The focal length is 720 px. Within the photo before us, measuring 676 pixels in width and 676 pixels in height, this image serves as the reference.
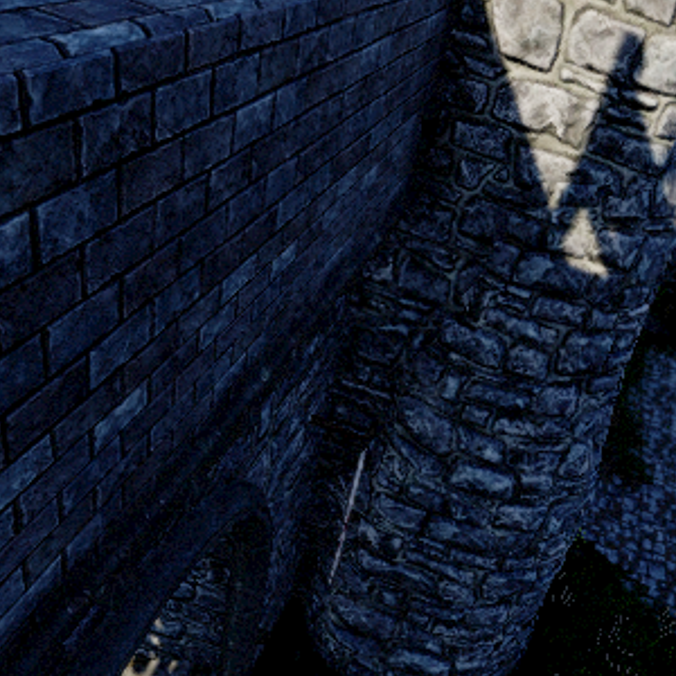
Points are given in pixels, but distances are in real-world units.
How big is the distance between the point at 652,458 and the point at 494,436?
1151 centimetres

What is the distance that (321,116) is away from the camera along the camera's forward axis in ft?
16.2

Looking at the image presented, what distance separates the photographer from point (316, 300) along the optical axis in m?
6.35

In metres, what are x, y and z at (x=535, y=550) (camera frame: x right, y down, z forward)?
(3.00, 3.25, 10.39)

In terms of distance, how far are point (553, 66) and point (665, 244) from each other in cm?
250

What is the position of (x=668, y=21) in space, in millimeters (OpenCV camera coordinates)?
(3347, -3188, 7074)

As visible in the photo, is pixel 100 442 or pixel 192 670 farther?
pixel 192 670

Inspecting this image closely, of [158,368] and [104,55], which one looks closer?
[104,55]

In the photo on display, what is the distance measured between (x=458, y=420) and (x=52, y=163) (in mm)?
7843

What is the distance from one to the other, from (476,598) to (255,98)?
925 centimetres

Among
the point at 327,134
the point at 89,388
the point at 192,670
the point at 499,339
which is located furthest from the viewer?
the point at 192,670

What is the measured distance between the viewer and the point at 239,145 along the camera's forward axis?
3.92 m

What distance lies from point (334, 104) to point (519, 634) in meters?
10.4

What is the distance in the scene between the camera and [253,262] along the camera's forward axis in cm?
464

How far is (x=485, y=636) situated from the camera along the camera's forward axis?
11.5 meters

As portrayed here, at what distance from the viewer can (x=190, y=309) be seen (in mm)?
4008

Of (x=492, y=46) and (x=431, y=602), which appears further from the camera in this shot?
(x=431, y=602)

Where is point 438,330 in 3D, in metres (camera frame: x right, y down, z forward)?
(1.41, -0.09, 9.78)

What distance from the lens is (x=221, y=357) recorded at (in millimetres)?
4668

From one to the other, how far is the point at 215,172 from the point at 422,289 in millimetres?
6059

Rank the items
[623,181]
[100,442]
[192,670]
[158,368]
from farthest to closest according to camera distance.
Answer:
[192,670] → [623,181] → [158,368] → [100,442]

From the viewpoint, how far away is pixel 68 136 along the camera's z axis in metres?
2.66

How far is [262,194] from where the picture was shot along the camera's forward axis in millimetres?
4421
